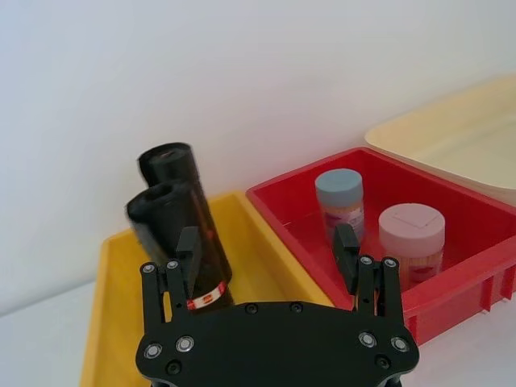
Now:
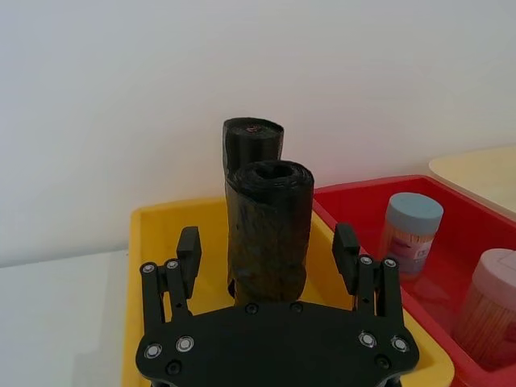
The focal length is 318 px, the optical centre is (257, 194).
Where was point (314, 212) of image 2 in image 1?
[254, 207]
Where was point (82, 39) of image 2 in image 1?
[17, 113]
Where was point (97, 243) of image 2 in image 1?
[86, 275]
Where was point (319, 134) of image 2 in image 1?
[252, 135]
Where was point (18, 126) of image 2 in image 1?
out of view
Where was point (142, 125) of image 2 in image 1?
[90, 169]
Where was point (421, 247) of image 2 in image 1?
[350, 216]
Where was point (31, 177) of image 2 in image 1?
[12, 234]
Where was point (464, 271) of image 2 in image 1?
hidden
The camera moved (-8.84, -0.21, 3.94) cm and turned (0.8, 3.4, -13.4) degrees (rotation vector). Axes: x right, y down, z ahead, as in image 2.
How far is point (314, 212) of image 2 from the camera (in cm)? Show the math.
In image 1: (254, 207)
Lens distortion: small
Corrected for the turn = (254, 207) rotated by (-0.8, -3.4, 13.4) degrees = (232, 208)
Disparity in x = 232 - 314 = -82 px
Pixels from centre = 232 - 257 = -25 px
Depth = (focal length × move right - pixels from centre × move ahead) / disparity = (318 × (-8.84) - (-25) × 3.94) / (-82) = (-2811.12 - (-98.5)) / (-82) = -2712.62 / (-82) = 33.1 cm
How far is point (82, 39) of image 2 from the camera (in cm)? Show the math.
In image 1: (17, 113)
Lens distortion: small
Corrected for the turn = (17, 113) rotated by (-0.8, -3.4, 13.4) degrees = (14, 56)
Disparity in x = 14 - 82 = -68 px
Pixels from centre = 14 - 257 = -243 px
Depth = (focal length × move right - pixels from centre × move ahead) / disparity = (318 × (-8.84) - (-243) × 3.94) / (-68) = (-2811.12 - (-957.42)) / (-68) = -1853.7 / (-68) = 27.3 cm
